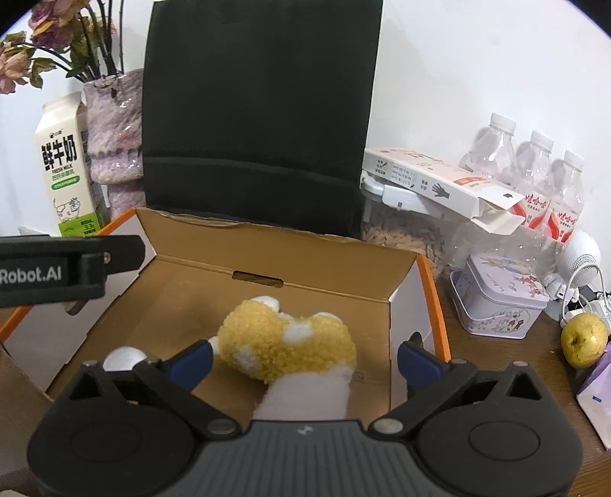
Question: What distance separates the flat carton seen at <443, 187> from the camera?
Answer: 20.7 cm from the camera.

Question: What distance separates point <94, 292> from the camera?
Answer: 7.9 cm from the camera.

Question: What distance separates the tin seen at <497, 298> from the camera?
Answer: 24.0 cm from the camera.

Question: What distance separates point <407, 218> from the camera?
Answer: 26.1 cm from the camera.

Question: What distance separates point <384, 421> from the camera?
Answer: 5.9 cm from the camera.

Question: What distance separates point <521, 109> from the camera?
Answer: 22.9 cm from the camera.

